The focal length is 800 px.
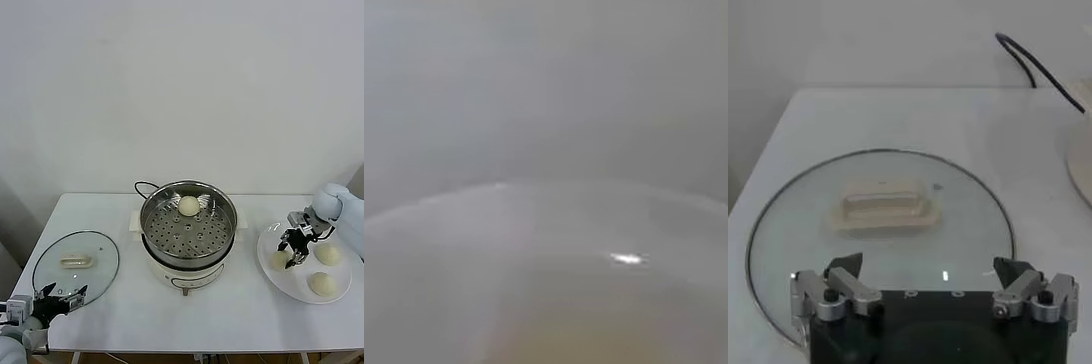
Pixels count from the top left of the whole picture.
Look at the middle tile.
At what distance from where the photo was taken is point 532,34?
0.281m

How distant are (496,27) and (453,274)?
9.0 centimetres

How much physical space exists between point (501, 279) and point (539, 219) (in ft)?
0.072

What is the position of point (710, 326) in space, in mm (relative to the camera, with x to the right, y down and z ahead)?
(52, 46, 247)

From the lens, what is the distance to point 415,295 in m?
0.243

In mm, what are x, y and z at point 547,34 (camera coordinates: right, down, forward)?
(0, -50, 282)

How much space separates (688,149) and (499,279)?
8.1 centimetres

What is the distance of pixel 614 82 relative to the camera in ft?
0.916

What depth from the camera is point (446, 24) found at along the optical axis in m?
0.280

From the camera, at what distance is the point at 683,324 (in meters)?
0.247

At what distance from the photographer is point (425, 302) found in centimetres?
24.3

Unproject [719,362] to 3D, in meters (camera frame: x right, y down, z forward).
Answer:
(0.055, 0.057, 0.245)

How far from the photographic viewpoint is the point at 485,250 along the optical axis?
246mm

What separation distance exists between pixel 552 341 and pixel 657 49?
4.41 inches

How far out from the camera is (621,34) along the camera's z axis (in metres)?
0.284

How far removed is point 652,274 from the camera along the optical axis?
248 millimetres
